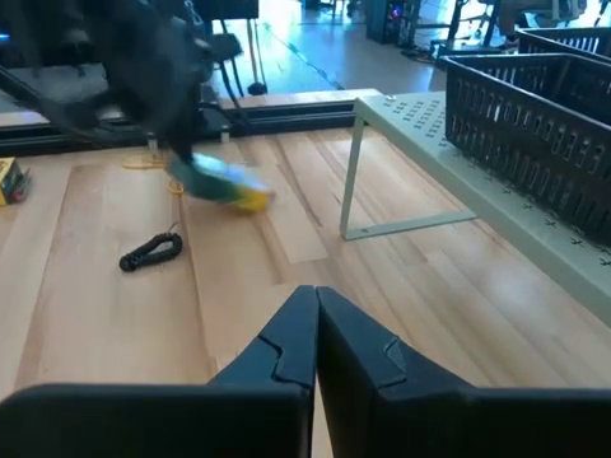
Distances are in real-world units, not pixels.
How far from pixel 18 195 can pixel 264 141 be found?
0.340m

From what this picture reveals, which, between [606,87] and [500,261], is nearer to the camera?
[606,87]

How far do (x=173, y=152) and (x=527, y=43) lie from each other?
1.070 feet

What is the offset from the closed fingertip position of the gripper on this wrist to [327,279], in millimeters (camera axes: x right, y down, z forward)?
(16, 29, 289)

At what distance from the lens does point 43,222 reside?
0.441 m

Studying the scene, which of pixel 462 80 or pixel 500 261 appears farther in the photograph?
pixel 500 261

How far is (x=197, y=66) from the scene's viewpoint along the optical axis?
35.1 centimetres

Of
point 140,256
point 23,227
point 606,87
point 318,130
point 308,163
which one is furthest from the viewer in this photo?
point 318,130

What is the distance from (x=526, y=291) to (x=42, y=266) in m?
0.466

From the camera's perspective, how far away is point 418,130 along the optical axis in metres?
0.310

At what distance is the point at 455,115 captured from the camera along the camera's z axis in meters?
0.272

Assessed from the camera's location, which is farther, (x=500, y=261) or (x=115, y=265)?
(x=500, y=261)

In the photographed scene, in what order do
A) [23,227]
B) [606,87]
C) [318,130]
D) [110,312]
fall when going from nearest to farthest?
[606,87]
[110,312]
[23,227]
[318,130]

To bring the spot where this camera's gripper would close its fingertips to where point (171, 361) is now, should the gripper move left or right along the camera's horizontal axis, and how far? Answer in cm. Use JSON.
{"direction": "left", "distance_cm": 10.8}

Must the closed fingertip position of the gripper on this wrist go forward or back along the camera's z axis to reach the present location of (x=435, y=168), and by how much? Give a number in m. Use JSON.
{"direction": "forward", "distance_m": 0.163}

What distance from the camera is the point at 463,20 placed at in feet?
12.167

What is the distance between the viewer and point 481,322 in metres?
0.368

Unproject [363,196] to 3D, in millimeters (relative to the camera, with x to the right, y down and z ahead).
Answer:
(72, -41, 525)

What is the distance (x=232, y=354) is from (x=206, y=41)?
0.279 meters

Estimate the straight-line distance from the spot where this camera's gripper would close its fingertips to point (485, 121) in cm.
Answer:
19.0

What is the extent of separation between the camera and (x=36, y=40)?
271 millimetres

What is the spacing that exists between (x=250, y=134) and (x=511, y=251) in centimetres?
40.9

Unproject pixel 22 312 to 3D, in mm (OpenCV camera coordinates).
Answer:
(-243, 71, 337)

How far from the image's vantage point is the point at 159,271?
1.279 feet

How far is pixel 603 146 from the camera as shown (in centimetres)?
18.6

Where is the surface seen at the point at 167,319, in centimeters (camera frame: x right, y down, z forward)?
(-11.8, 7.7, 34.4)

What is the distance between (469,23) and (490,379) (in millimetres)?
4120
